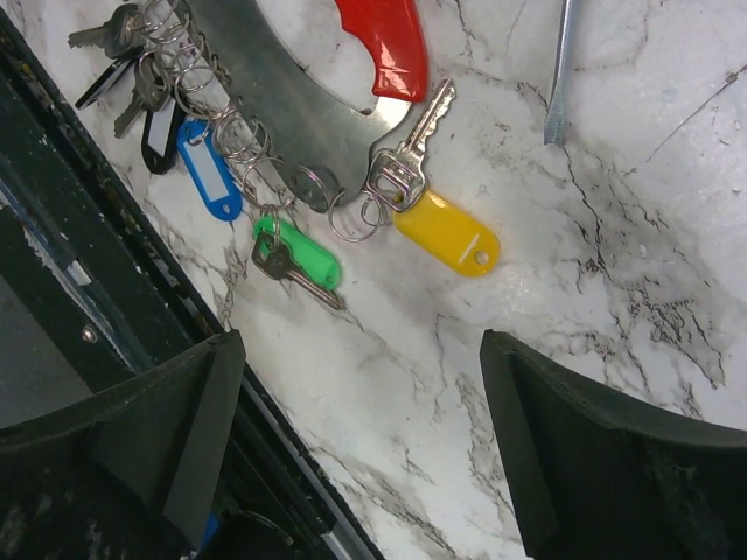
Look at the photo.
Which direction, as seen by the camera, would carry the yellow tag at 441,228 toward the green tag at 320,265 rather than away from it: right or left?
left
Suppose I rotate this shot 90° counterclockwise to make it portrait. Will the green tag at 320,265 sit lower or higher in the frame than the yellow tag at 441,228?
lower
